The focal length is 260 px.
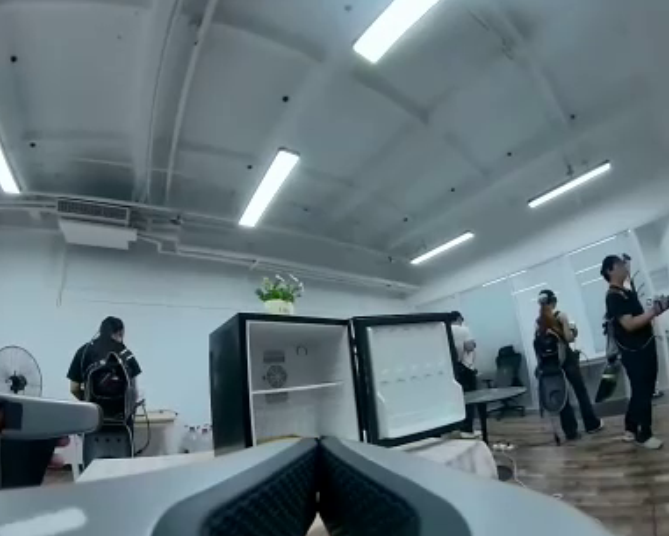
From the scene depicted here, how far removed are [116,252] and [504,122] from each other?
5345 millimetres

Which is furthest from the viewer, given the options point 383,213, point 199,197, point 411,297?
point 411,297

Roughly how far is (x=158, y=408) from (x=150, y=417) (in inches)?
34.53

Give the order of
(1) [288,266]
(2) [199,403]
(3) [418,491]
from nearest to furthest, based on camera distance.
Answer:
(3) [418,491], (2) [199,403], (1) [288,266]

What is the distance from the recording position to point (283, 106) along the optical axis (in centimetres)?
257.7

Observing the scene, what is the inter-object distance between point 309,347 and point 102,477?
2.851 ft

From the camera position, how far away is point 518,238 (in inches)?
163.14

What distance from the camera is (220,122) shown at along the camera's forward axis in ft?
8.380

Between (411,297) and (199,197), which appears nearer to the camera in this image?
(199,197)

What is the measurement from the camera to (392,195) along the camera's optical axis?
4.176 meters

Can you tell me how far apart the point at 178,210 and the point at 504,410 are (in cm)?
552.1

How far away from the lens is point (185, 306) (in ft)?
10.770

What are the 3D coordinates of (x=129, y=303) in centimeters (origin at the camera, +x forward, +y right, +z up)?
(289.1, -266.9, -37.4)

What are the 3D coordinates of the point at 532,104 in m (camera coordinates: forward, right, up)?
(2.629, 2.375, 2.056)

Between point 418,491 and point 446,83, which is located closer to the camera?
point 418,491

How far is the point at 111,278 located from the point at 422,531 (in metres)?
4.100

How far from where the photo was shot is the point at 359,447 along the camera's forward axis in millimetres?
86

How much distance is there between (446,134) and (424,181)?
88.5 cm

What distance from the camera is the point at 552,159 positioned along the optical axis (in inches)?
130.65

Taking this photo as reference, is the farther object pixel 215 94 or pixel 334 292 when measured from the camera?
pixel 334 292

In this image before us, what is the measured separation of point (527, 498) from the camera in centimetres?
4.7

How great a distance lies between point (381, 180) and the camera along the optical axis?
3.840 metres

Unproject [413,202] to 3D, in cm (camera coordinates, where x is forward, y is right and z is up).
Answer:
(436.7, 130.7, 109.7)
